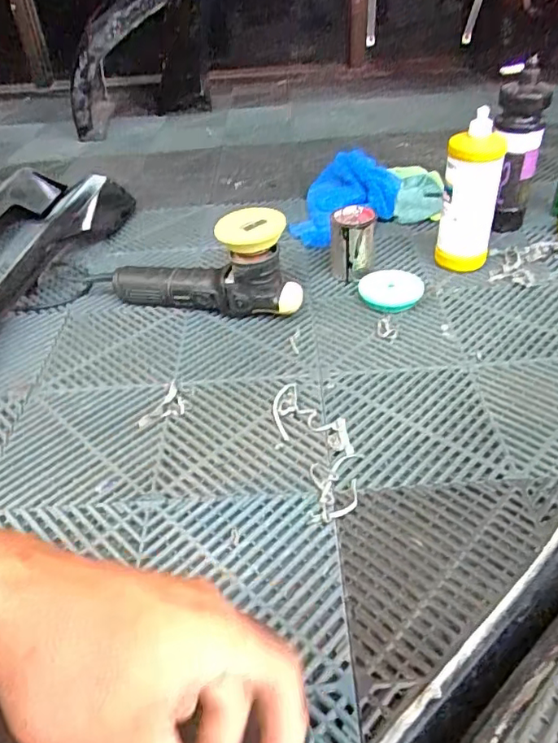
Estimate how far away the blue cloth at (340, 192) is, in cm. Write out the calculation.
Edge pixels: (376, 160), (307, 248)
Physical span ≈ 22.2 cm
Span in the image = sqrt((376 - 307)^2 + (248 - 160)^2) = 112 px
Focal length ≈ 570 px
Distance = focal length * physical span / span in the image = 570 * 22.2 / 112 = 113.0 cm
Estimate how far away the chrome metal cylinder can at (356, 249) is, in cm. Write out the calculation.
Edge pixels: (354, 205), (352, 281)
Physical span ≈ 12.6 cm
Span in the image = sqrt((354 - 352)^2 + (281 - 205)^2) = 76 px
Distance = focal length * physical span / span in the image = 570 * 12.6 / 76 = 94.5 cm
